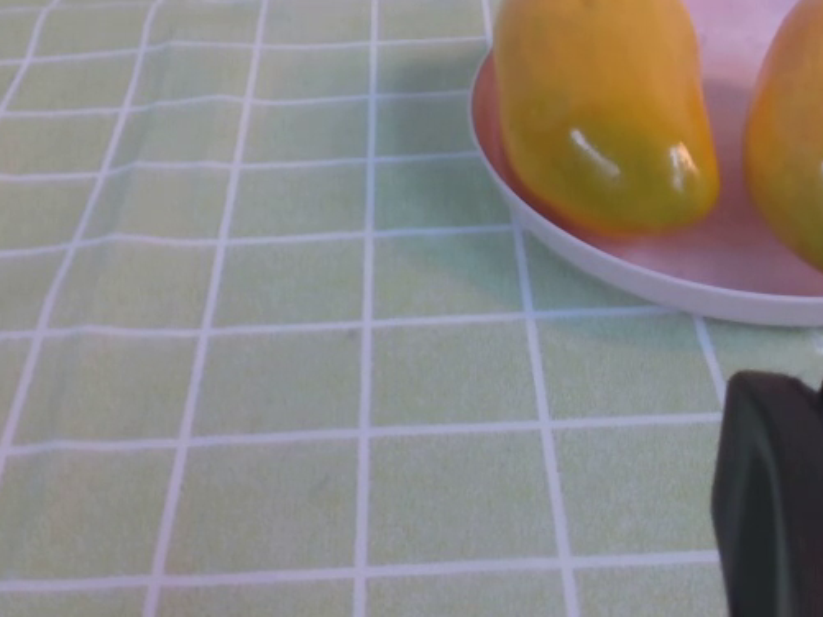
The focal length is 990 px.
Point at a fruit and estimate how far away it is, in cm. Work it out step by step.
Position in the image: (597, 54)
Opposite edges: (500, 111), (701, 79)
Apparent size = √((701 − 500)² + (111 − 79)²) = 204 px
True size ≈ 6.1 cm
Depth = focal length × true size / apparent size = 990 × 6.1 / 204 = 29.6 cm
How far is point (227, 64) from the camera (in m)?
0.40
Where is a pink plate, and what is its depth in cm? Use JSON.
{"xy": [725, 268], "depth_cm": 29.6}
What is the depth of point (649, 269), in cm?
29.6
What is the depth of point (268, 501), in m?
0.25
